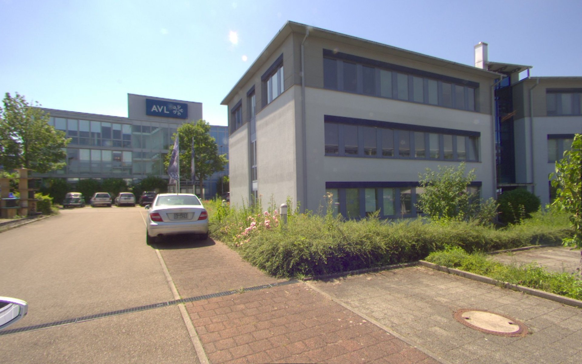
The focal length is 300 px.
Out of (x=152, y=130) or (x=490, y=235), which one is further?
(x=152, y=130)

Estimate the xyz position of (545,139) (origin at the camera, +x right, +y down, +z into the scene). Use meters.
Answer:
(18.10, -3.31, 21.21)

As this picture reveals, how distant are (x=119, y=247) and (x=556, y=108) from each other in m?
34.1

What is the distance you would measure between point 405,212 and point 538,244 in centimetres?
866

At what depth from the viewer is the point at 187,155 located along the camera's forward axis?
1440 inches

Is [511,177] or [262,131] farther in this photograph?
[511,177]

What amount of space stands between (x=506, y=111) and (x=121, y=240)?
86.5ft

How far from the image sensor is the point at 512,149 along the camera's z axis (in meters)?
22.3

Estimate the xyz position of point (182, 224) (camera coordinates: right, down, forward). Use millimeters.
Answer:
(-3026, 987, 8310)

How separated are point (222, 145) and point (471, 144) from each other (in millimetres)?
36090

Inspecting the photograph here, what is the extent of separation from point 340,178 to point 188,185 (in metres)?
35.0

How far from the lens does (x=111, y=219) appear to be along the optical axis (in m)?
16.8

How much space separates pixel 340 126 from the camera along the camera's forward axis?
15341mm

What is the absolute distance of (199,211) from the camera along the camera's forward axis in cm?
867

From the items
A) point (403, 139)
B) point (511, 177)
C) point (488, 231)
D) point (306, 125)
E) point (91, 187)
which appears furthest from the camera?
point (91, 187)

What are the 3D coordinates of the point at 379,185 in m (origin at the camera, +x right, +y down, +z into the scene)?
(4.82, -0.13, 16.16)

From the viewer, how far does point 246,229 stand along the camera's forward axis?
8.07 metres

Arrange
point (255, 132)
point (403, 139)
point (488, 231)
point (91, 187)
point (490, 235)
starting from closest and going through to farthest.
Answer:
point (490, 235) → point (488, 231) → point (403, 139) → point (255, 132) → point (91, 187)

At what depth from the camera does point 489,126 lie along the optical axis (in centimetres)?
2032

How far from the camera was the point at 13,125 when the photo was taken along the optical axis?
28450 millimetres

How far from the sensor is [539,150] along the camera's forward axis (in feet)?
69.6

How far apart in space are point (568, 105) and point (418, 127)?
13526mm

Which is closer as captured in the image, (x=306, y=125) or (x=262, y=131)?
(x=306, y=125)
